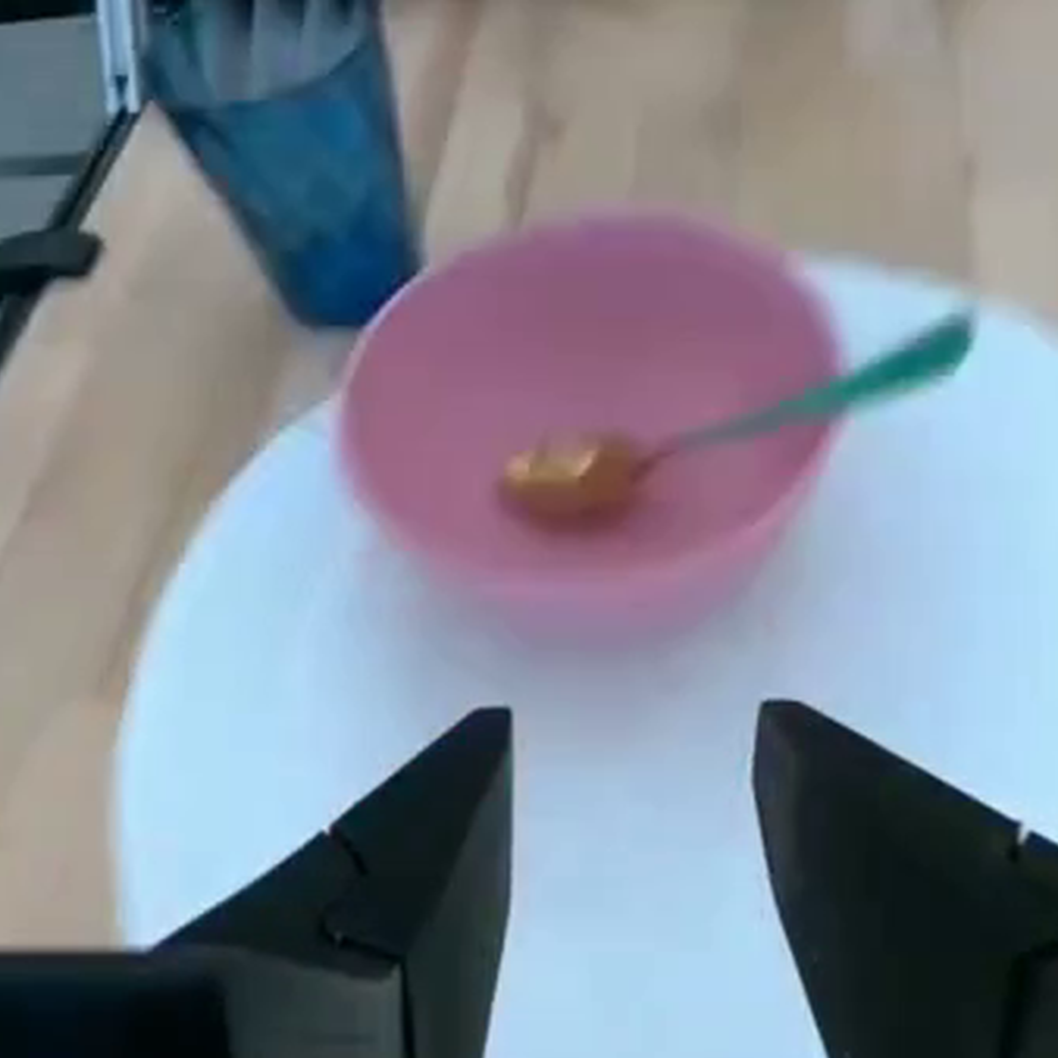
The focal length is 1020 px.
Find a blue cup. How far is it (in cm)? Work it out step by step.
Pixel: (239, 61)
Endpoints: (206, 174), (398, 144)
Apparent size = sqrt((398 - 206)^2 + (174 - 144)^2) = 194 px
True size ≈ 7.2 cm
Distance from the camera = focal length * true size / apparent size = 1020 * 7.2 / 194 = 37.9 cm
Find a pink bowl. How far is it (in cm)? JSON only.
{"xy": [624, 323], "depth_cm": 35.0}
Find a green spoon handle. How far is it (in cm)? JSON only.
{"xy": [937, 349], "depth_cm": 25.1}
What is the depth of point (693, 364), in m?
0.35
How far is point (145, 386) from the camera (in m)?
0.43
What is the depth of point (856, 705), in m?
0.30
